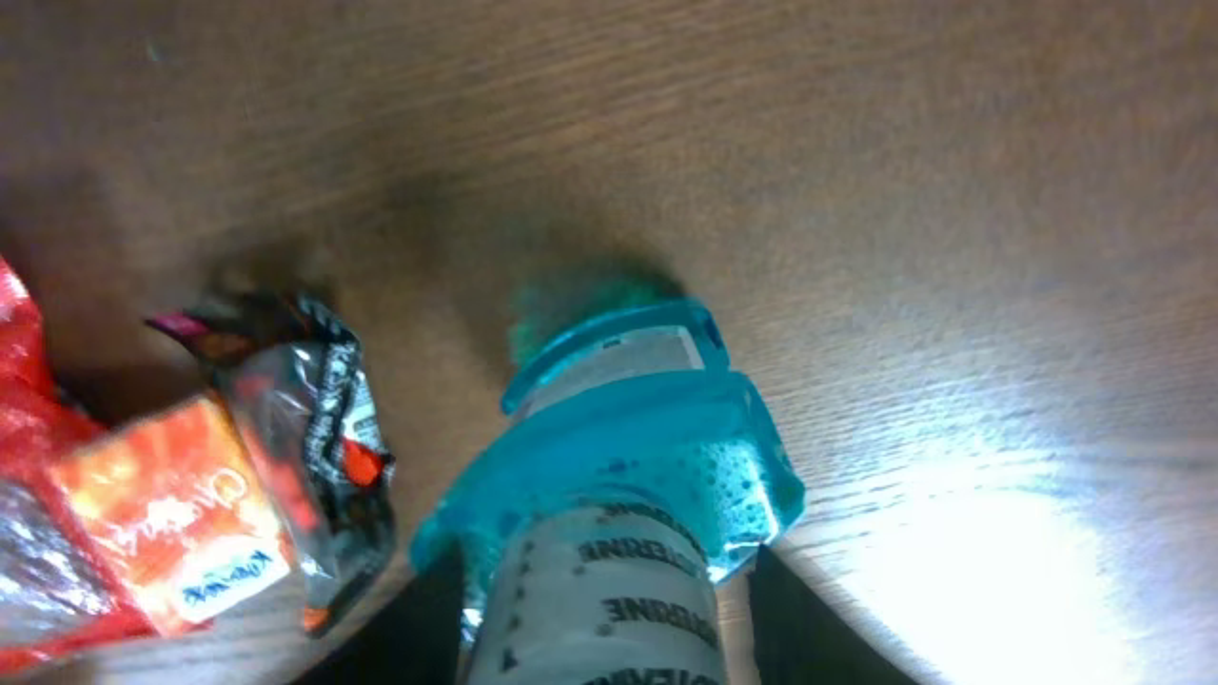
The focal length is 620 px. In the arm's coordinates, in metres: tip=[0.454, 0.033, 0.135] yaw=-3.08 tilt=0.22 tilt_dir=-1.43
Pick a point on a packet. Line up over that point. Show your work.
Packet: pixel (269, 341)
Spot straight below the gripper: (611, 354)
Gap right in the image ≈ -0.121 m
Gap up in the image ≈ 0.007 m
Image right, in the arm's axes = (cos(yaw), sin(yaw)) = (cos(-3.08), sin(-3.08)) = (-0.998, -0.062)
Image up, in the arm's axes = (-sin(yaw), cos(yaw)) = (0.062, -0.998)
Move = gap right * image right + gap up * image up = -0.121 * (-0.998, -0.062) + 0.007 * (0.062, -0.998) = (0.121, 0.001) m
Goal = tip + move = (0.454, 0.033) + (0.121, 0.001) = (0.575, 0.034) m
Length of the move = sqrt(0.121^2 + 0.001^2) = 0.121 m
Lined up already (within 0.02 m)? 0.121 >= 0.02, so no
